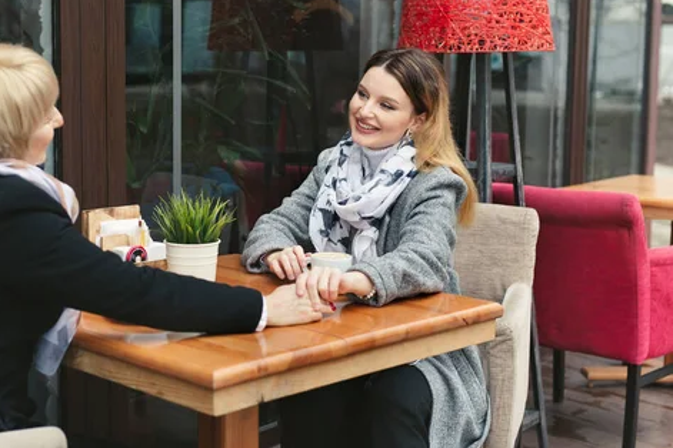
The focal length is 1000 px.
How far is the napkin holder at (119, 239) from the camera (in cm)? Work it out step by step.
Edge pixels: (80, 217), (164, 245)
Physical span ≈ 18.6 cm
Span in the image = √((164 - 80)² + (245 - 217)²) = 89 px
Depth = focal length × physical span / span in the image = 1000 × 18.6 / 89 = 209.0 cm
